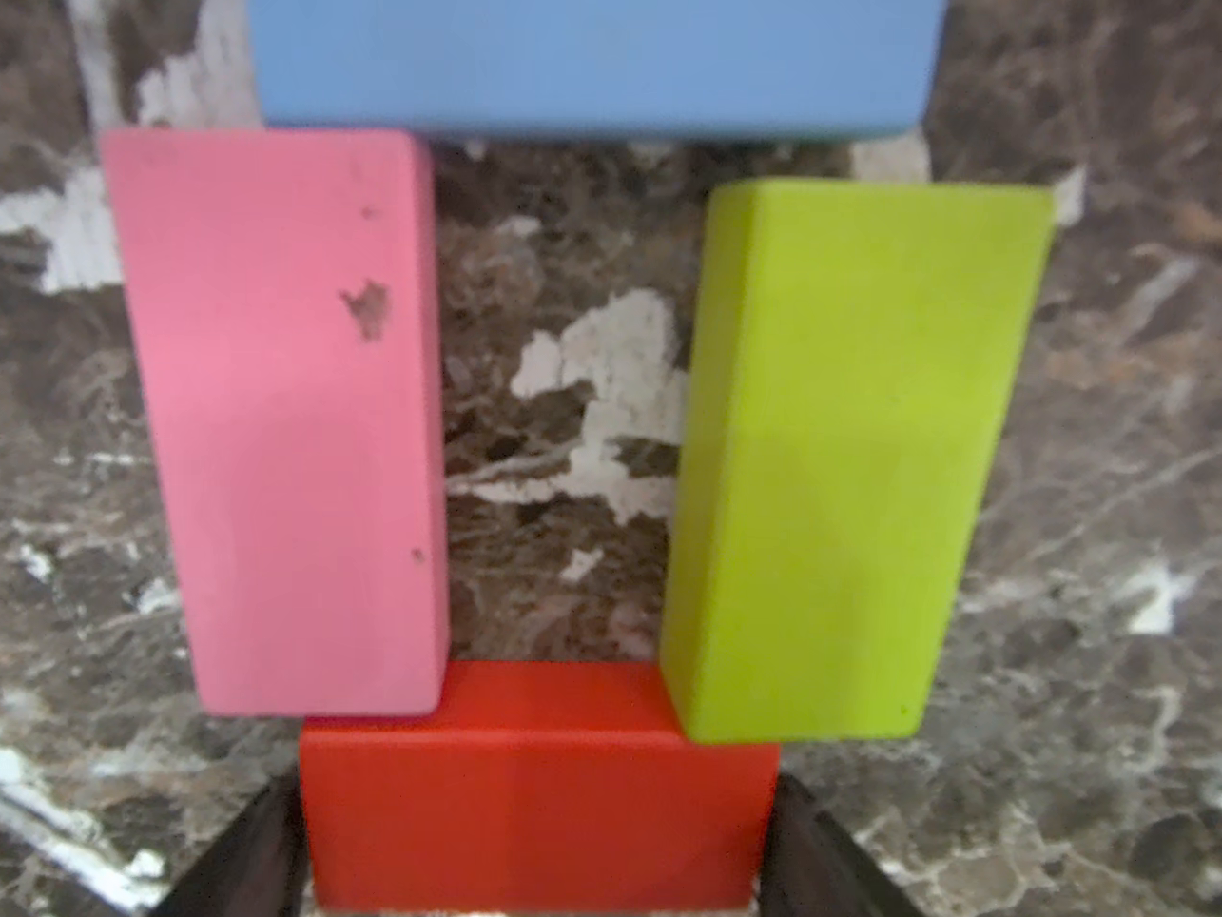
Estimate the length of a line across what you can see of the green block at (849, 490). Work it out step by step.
True size ≈ 5.9 cm
Endpoints: (820, 740), (885, 183)
Size in the image = √((885 − 820)² + (740 − 183)²) = 561 px
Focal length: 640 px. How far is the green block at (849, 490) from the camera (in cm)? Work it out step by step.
Depth = focal length × true size ÷ size in the image = 640 × 5.9 ÷ 561 = 6.7 cm
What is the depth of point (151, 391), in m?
0.065
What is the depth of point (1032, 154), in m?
0.073
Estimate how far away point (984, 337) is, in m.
0.064
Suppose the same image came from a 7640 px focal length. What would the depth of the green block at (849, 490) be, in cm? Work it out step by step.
Depth = focal length × true size ÷ size in the image = 7640 × 5.9 ÷ 561 = 80.3 cm
